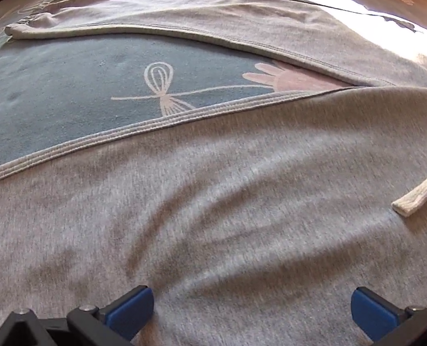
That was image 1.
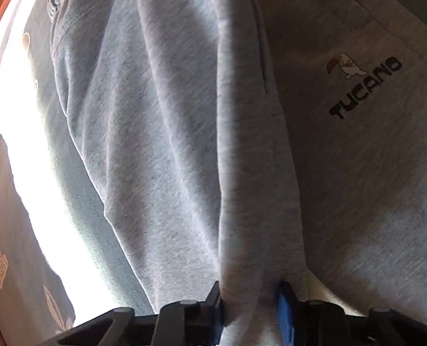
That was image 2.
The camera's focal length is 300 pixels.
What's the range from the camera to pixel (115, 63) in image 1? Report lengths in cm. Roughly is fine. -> It's roughly 30 cm from the lens.
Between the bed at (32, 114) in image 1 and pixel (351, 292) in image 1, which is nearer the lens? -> Pretty sure it's pixel (351, 292) in image 1.
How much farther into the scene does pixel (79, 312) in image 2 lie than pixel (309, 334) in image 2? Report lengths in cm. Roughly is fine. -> Approximately 22 cm.
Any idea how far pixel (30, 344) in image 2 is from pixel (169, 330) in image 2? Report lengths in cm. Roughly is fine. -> 62 cm
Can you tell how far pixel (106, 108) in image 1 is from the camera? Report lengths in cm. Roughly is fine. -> Around 25 cm.
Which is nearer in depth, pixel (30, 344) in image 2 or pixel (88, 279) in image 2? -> Looks like pixel (88, 279) in image 2.
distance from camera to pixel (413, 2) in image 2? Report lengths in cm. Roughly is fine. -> The camera is 12 cm from pixel (413, 2) in image 2.
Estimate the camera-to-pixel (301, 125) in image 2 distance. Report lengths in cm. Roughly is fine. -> I'd say 15 cm.
